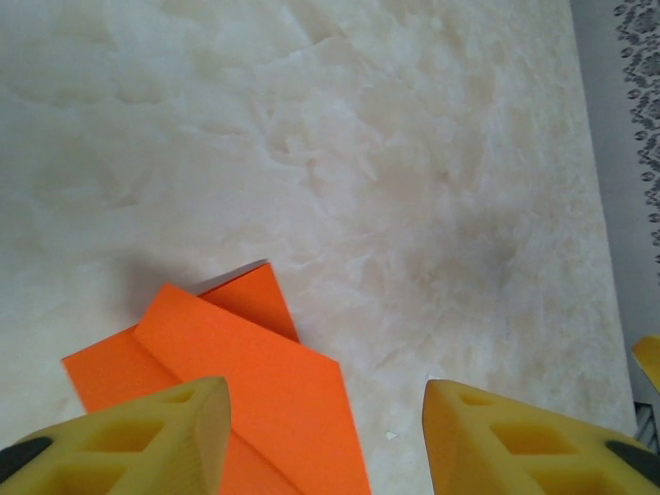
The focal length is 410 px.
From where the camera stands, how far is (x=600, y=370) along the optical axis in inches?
19.54

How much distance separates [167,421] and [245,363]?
0.328 ft

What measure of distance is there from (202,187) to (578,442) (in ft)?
0.55

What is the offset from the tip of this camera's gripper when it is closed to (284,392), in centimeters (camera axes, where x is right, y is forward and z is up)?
(-1.8, 8.7, -2.9)

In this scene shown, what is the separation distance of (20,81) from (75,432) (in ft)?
0.46

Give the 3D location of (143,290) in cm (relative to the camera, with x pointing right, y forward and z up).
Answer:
(-7.4, 16.7, -1.6)

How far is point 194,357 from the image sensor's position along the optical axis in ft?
0.53

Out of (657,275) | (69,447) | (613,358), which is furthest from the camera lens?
(657,275)

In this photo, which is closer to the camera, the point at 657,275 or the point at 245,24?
the point at 245,24

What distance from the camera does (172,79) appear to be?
18.4cm

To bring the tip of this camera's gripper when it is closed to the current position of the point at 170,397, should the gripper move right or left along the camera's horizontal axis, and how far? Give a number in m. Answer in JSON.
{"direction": "left", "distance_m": 0.031}

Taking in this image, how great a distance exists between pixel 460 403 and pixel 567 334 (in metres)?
0.44

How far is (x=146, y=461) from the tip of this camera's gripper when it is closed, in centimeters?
4.4

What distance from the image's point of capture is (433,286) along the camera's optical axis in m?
0.29

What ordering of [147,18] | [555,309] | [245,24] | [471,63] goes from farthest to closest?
[555,309] → [471,63] → [245,24] → [147,18]

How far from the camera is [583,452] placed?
6.2 cm

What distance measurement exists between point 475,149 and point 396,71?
0.359ft

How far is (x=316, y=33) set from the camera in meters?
0.24

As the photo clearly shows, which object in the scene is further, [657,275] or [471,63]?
[657,275]

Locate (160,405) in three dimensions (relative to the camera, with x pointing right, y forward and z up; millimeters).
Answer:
(-31, 77, -29)

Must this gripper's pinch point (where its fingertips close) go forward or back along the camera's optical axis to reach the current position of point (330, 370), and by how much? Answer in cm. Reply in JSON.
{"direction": "forward", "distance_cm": 9.7}

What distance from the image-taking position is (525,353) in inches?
14.70

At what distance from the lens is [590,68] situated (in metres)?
0.60

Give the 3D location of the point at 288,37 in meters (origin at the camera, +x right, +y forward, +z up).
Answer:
(-0.020, 0.230, 0.122)

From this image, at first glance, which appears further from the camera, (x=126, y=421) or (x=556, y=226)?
(x=556, y=226)

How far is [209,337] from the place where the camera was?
161 mm

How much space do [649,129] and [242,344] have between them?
66.3 centimetres
